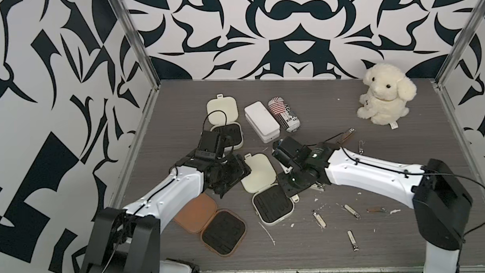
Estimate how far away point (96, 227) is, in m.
0.443
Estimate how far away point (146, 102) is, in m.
1.227
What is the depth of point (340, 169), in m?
0.584
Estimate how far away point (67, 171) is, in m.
0.785
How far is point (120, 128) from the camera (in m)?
1.034
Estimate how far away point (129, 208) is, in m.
0.473
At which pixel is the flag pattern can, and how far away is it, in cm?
(277, 106), 110.3 cm
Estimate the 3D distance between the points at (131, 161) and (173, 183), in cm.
59.5
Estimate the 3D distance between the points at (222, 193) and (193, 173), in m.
0.244
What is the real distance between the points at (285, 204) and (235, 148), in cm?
25.6
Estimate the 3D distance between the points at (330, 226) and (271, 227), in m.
0.168
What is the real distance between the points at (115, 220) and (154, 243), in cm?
6.6
